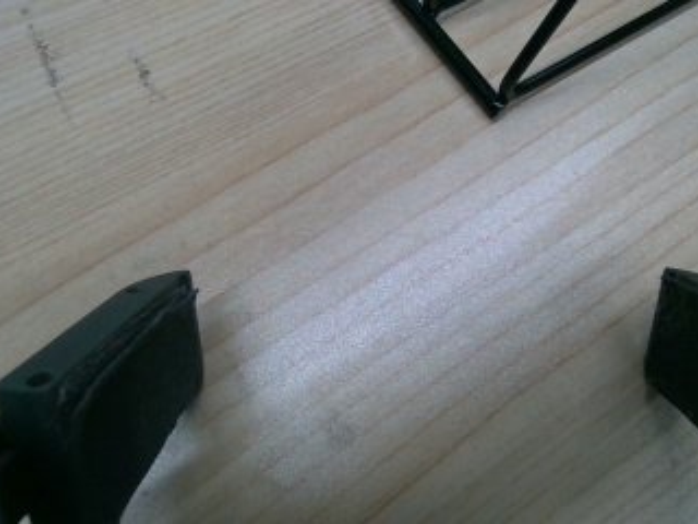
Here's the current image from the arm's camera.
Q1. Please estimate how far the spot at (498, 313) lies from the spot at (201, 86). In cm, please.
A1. about 9.3 centimetres

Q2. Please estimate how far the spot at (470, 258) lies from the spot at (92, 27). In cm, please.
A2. about 11.9 centimetres

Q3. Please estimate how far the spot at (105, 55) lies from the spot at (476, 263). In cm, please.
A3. about 11.1 centimetres

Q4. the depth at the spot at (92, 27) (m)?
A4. about 0.133 metres

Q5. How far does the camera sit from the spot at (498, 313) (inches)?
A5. about 4.0 inches

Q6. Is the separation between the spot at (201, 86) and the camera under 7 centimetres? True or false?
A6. false

